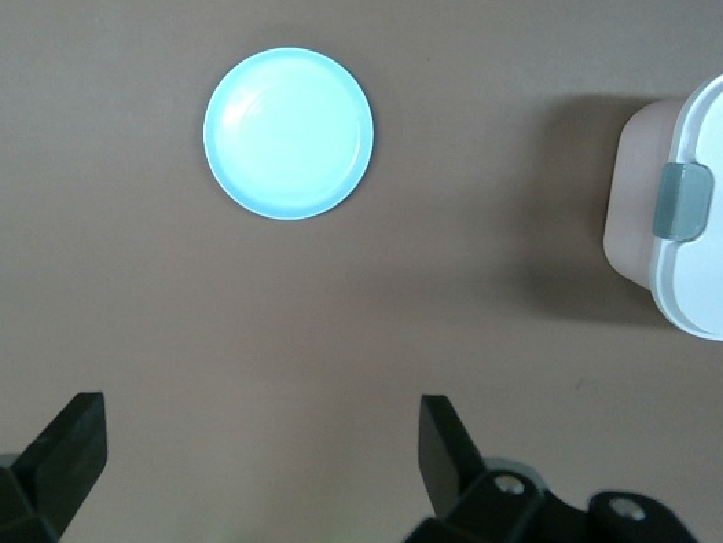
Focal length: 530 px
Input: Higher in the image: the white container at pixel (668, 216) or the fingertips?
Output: the white container at pixel (668, 216)
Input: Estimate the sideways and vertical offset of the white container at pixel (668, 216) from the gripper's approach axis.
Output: 326mm right, 43mm up
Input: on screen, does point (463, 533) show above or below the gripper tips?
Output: below
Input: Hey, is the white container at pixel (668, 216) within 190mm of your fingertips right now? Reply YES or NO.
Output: NO
